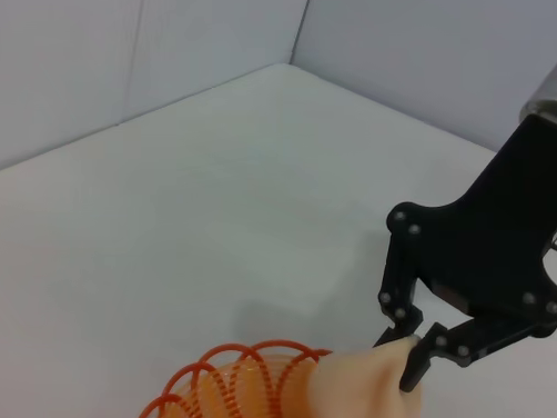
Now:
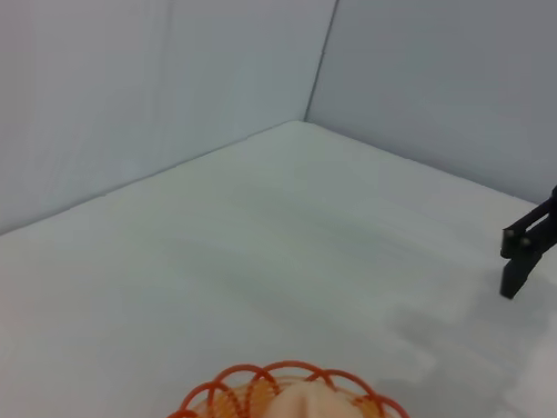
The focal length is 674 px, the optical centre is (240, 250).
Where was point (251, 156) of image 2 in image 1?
[234, 101]
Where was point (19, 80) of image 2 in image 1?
out of view
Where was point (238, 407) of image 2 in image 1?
[223, 388]
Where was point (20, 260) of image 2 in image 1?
out of view
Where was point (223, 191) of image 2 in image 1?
[205, 140]
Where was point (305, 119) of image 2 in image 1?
[291, 62]
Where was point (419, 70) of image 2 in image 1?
[414, 16]
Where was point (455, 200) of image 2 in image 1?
[442, 156]
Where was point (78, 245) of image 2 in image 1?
[50, 197]
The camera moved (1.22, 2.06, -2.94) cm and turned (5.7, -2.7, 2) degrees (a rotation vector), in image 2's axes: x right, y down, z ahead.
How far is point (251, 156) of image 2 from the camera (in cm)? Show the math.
Same point in image 1: (234, 101)
Lens distortion: small
With the camera's turn undone = (234, 101) rotated by (-5.7, 2.7, -2) degrees = (262, 170)
Parallax in y = 170 - 156 = 14 px
Pixels from centre = 170 - 250 = -80 px
Depth = (focal length × move down - pixels from centre × move ahead) / parallax = (674 × 2.06 - (-80) × (-2.94)) / 14 = (1388.44 - 235.2) / 14 = 1153.24 / 14 = 82.4 cm
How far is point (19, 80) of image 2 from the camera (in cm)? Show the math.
Same point in image 1: out of view, so can't triangulate
Depth by eye ≈ 49.8 cm
